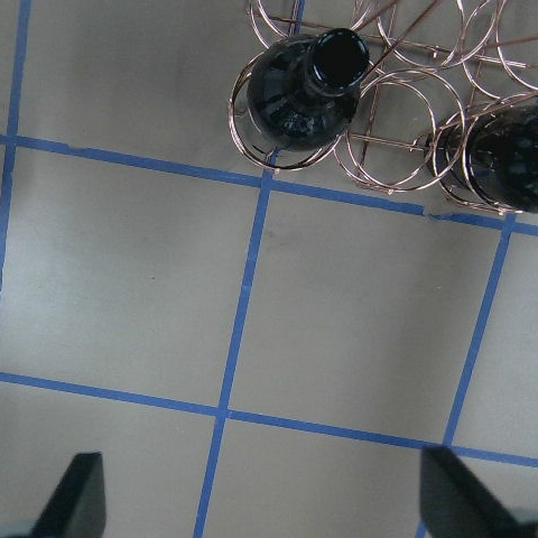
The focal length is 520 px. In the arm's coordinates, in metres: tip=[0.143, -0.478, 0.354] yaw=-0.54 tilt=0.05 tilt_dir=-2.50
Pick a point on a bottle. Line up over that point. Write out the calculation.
Bottle: pixel (296, 118)
Spot straight below the gripper: (239, 279)
Error right in the image ≈ 0.032 m
Error up in the image ≈ 0.127 m
Image right, in the arm's axes = (cos(yaw), sin(yaw)) = (cos(-0.54), sin(-0.54)) = (0.858, -0.514)
Image up, in the arm's axes = (-sin(yaw), cos(yaw)) = (0.514, 0.858)
Move = error right × image right + error up × image up = 0.032 × (0.858, -0.514) + 0.127 × (0.514, 0.858) = (0.093, 0.093) m
New position = tip + move = (0.143, -0.478) + (0.093, 0.093) = (0.236, -0.385) m
Distance to move = √(0.093² + 0.093²) = 0.132 m
Lined up to begin with (within 0.02 m)? 0.132 ≥ 0.02, so no
